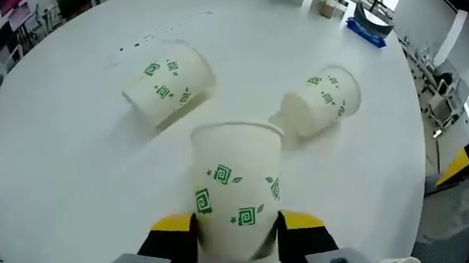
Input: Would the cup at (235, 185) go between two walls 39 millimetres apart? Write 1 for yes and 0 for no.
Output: 0
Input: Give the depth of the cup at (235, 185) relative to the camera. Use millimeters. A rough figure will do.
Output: Around 95 millimetres.
